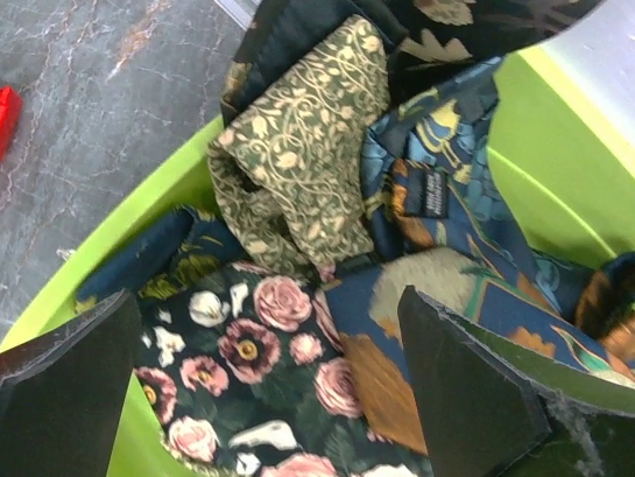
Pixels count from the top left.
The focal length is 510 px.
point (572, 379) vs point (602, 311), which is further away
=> Point (602, 311)
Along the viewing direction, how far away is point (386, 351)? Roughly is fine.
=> Approx. 8 inches
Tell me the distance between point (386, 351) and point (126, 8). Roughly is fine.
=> Approx. 8 inches
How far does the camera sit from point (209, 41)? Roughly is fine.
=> Approx. 10 inches
